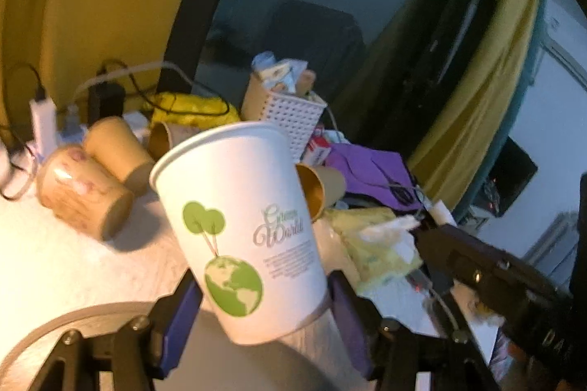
What gripper opening do I need for the white paper cup located at (229, 188)?
=> That'd be about 2 in.
depth from camera for the white paper cup located at (229, 188)
=> Close to 4 in.
